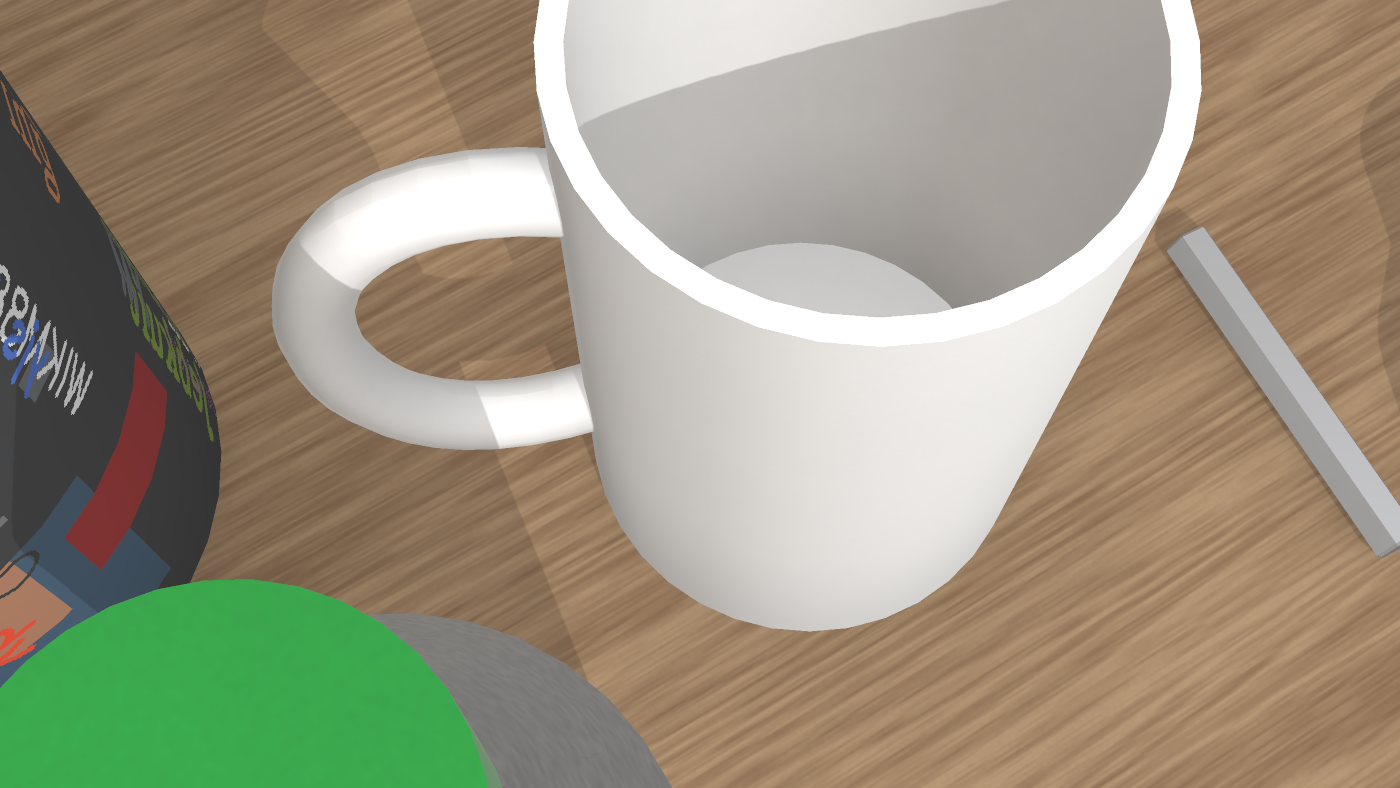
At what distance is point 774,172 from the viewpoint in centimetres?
25.8

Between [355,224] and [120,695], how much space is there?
99 mm

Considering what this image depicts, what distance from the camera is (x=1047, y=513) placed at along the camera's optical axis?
0.267 metres

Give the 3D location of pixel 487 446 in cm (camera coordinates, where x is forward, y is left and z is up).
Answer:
(24.3, 3.1, -0.8)

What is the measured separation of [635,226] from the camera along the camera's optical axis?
16.4 cm

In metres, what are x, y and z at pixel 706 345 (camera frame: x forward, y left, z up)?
(0.170, -0.001, 0.005)

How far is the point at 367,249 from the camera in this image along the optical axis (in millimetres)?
185

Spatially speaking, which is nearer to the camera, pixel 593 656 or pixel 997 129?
pixel 997 129

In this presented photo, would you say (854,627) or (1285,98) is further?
(1285,98)

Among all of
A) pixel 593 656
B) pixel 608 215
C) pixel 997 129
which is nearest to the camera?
pixel 608 215

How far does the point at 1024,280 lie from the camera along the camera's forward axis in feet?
0.796

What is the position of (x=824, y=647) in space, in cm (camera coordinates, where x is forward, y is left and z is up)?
(25.9, -1.9, -3.9)

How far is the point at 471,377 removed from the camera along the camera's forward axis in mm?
276

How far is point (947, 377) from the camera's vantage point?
0.555 ft

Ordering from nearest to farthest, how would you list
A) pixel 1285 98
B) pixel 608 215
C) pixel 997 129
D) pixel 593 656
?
1. pixel 608 215
2. pixel 997 129
3. pixel 593 656
4. pixel 1285 98

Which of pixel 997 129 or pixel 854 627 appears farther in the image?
pixel 854 627

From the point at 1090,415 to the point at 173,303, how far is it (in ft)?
0.497

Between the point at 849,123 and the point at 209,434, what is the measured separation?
107 mm

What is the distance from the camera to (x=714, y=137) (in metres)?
0.242

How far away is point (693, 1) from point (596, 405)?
0.055 m

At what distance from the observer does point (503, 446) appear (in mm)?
245

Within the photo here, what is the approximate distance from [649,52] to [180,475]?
0.093m

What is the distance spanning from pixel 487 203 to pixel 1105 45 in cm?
7.2
